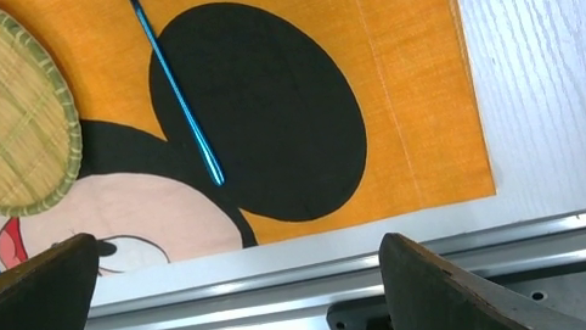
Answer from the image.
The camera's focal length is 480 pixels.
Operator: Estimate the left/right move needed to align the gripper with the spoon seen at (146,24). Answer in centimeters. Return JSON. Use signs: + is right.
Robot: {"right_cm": -6}
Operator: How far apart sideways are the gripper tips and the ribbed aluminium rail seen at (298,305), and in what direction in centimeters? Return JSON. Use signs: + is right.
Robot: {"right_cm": 4}
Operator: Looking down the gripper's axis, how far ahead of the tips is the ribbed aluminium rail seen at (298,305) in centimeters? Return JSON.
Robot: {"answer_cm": 9}
